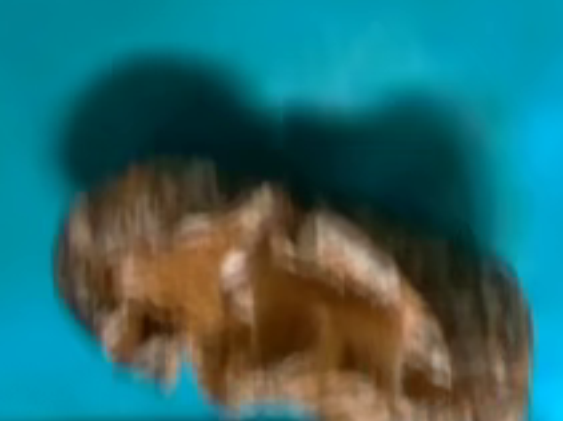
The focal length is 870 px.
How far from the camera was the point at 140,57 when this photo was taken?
117mm

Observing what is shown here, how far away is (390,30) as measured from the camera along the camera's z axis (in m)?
0.114

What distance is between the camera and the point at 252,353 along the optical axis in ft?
0.407

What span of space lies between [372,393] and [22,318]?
0.063m

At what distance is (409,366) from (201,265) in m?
0.032

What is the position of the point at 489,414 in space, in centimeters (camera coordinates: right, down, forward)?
(2.8, 2.8, 12.0)

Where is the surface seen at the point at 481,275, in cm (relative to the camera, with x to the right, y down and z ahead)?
(2.6, 0.8, 11.4)

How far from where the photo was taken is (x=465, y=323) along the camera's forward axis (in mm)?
109

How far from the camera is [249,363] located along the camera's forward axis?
4.89 inches

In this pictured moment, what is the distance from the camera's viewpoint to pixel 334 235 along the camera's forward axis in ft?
0.379

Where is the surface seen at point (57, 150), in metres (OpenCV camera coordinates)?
(-0.033, -0.009, 0.127)

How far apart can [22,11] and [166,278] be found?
41mm

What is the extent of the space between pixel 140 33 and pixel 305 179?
33 millimetres

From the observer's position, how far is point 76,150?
0.126 meters

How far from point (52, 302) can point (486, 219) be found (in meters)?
0.072

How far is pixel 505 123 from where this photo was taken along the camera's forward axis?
12.3 centimetres

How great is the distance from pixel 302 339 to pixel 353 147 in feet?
0.093

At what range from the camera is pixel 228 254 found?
0.398ft
